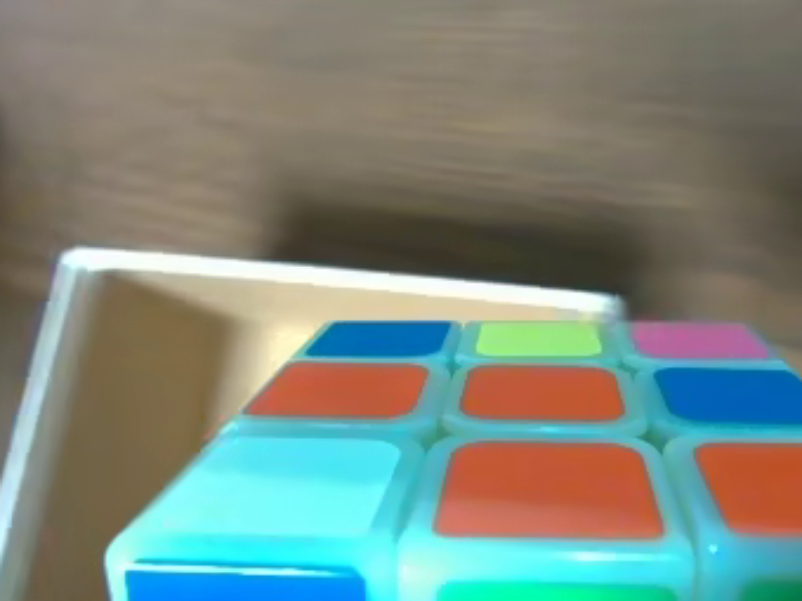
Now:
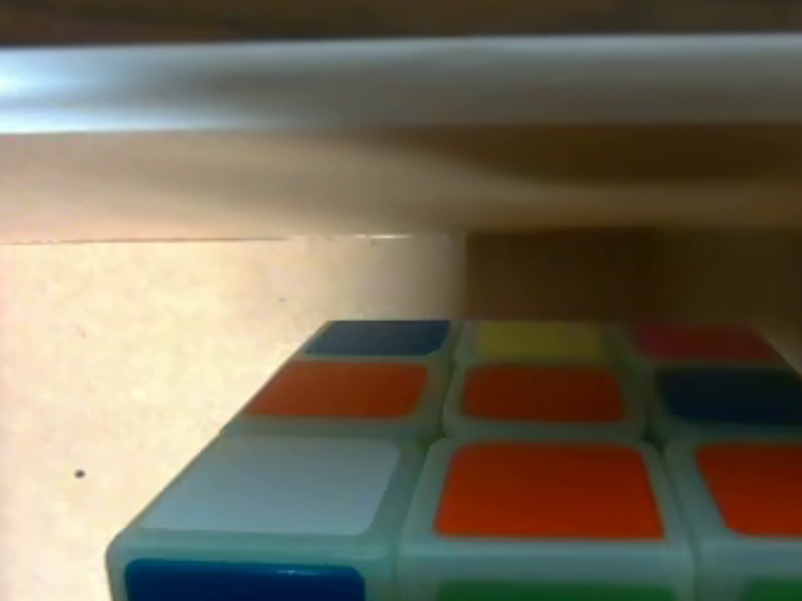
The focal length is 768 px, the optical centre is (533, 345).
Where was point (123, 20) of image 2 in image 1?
[354, 244]
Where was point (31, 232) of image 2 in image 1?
[303, 324]
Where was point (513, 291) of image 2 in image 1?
hidden
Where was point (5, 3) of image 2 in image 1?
[308, 232]
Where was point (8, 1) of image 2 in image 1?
[309, 232]
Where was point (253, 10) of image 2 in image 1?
[408, 246]
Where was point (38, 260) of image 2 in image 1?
[297, 338]
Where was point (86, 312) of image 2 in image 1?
hidden
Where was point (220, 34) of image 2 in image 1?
[392, 254]
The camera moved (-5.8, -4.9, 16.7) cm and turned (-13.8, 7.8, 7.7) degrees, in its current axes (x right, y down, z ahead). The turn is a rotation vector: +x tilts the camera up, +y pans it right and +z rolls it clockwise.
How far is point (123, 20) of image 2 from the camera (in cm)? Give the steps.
Match in image 1: (354, 244)
Lens distortion: small
Without the rotation = (354, 244) rotated by (13.8, -7.8, -7.7) degrees = (197, 73)
Disparity in x = 197 - 123 = 74 px
Pixels from centre = 197 - 533 = -336 px
Depth = (focal length * move right - pixels from centre * move ahead) / disparity = (768 * (-5.8) - (-336) * 16.7) / 74 = (-4454.4 - (-5611.2)) / 74 = 1156.8 / 74 = 15.6 cm
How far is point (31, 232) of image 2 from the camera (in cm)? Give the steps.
Match in image 1: (303, 324)
Lens distortion: small
Without the rotation = (303, 324) rotated by (13.8, -7.8, -7.7) degrees = (160, 170)
Disparity in x = 160 - 31 = 129 px
Pixels from centre = 160 - 533 = -373 px
Depth = (focal length * move right - pixels from centre * move ahead) / disparity = (768 * (-5.8) - (-373) * 16.7) / 129 = (-4454.4 - (-6229.1)) / 129 = 1774.7 / 129 = 13.8 cm
